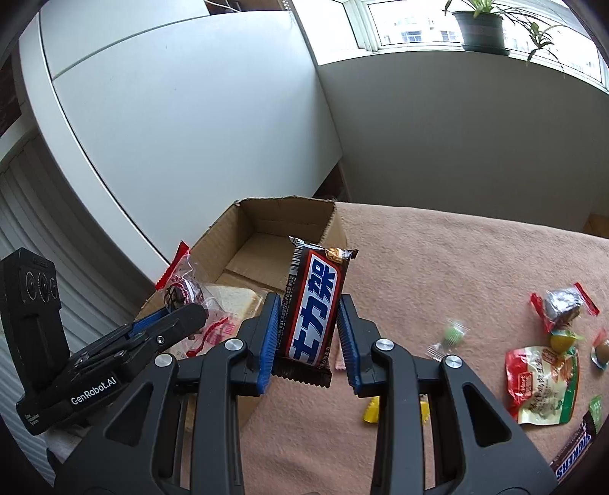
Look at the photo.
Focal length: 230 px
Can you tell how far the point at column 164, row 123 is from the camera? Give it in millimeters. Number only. 268
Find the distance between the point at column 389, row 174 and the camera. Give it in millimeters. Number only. 709
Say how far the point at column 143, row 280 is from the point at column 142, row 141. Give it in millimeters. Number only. 269
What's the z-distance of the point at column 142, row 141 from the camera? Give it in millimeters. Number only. 246
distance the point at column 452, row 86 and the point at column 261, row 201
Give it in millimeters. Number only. 556
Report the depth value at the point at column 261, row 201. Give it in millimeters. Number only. 303
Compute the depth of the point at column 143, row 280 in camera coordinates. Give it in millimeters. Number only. 377
